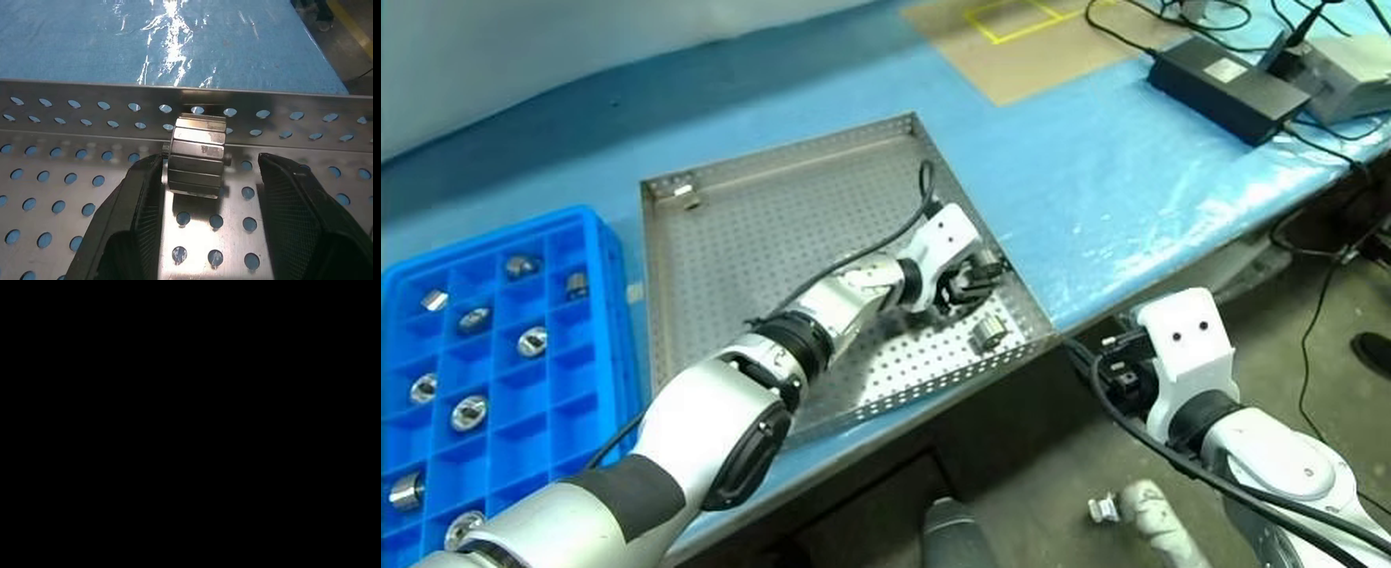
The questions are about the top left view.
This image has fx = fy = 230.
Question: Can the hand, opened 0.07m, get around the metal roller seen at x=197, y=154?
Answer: Yes

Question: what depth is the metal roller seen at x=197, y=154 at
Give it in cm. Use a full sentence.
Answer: Along the camera's viewing axis, the metal roller seen at x=197, y=154 is 9.0cm out.

